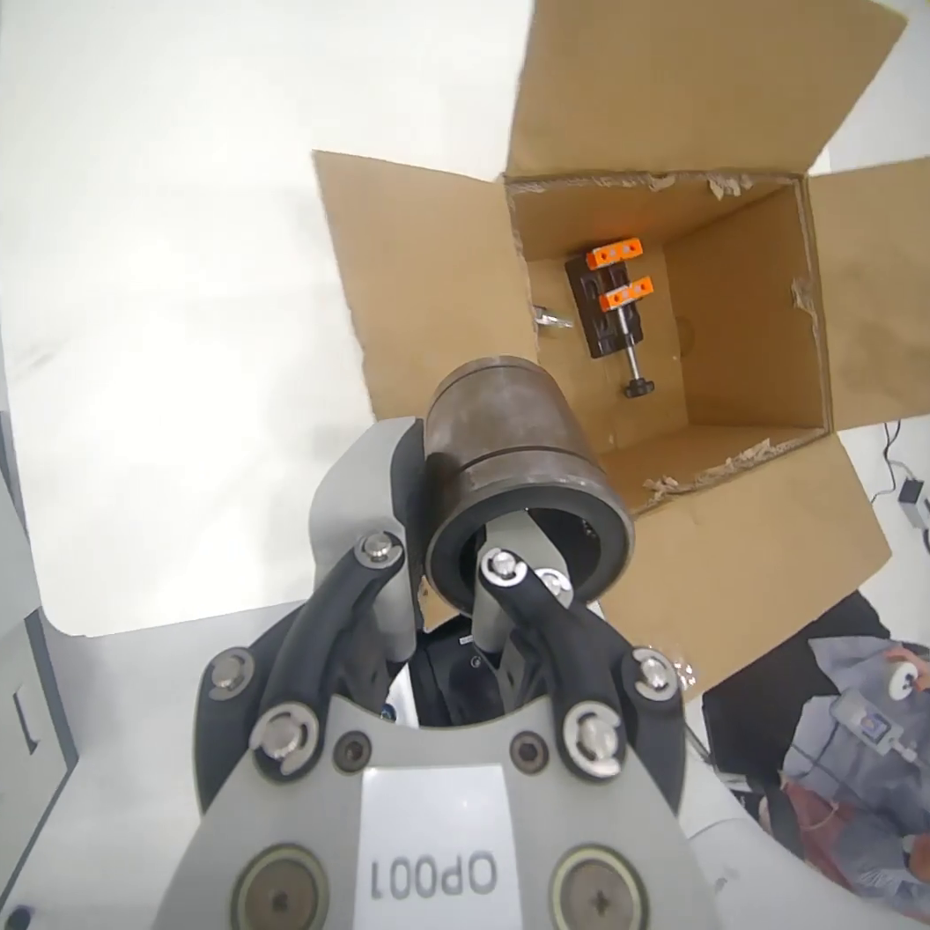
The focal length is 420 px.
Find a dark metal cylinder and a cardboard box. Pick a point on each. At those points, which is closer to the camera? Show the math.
Dark metal cylinder: pixel (505, 444), depth ≈ 10.8 cm
Cardboard box: pixel (795, 318), depth ≈ 37.5 cm
Depths: 10.8 < 37.5
Answer: dark metal cylinder
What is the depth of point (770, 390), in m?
0.415
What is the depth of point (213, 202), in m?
0.331
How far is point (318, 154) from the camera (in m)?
0.172
